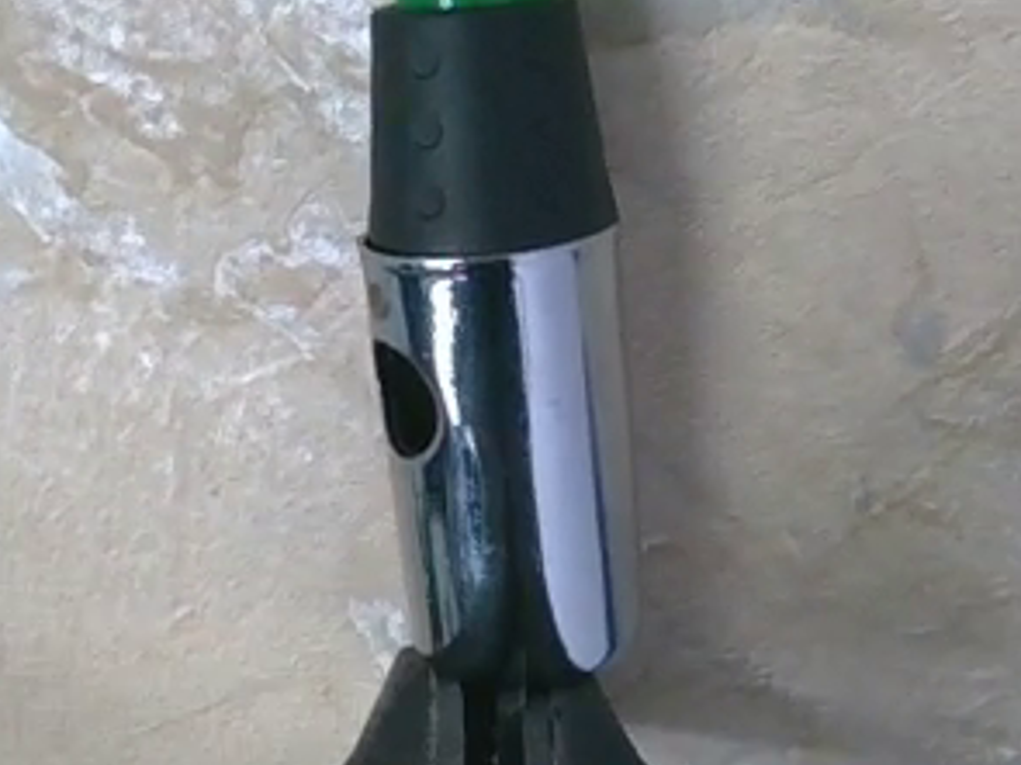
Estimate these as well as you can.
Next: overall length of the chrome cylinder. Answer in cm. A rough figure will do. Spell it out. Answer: Four centimetres
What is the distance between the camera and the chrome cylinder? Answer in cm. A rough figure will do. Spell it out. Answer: Twelve centimetres
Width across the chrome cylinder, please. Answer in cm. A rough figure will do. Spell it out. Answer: Two centimetres
